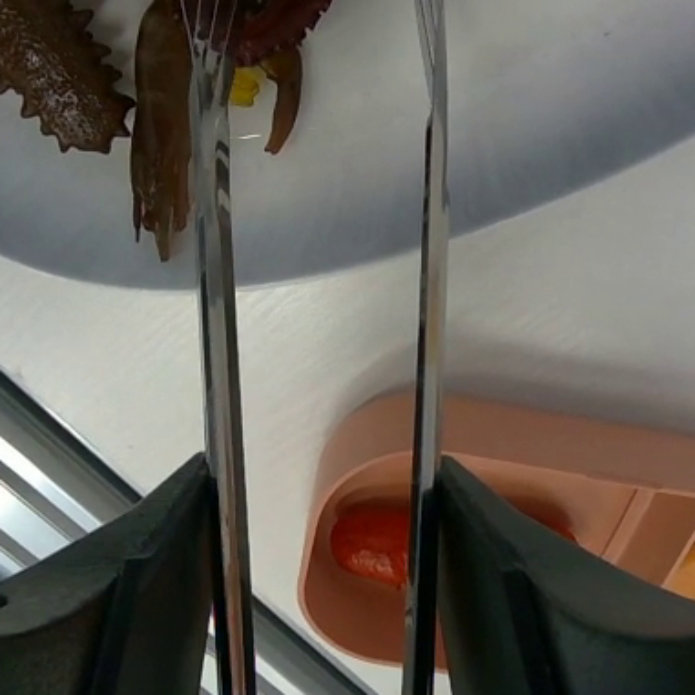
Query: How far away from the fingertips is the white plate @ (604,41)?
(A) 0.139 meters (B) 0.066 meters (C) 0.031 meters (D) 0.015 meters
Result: A
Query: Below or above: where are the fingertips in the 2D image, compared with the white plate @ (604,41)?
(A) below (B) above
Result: A
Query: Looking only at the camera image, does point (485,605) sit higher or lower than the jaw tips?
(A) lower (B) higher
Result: A
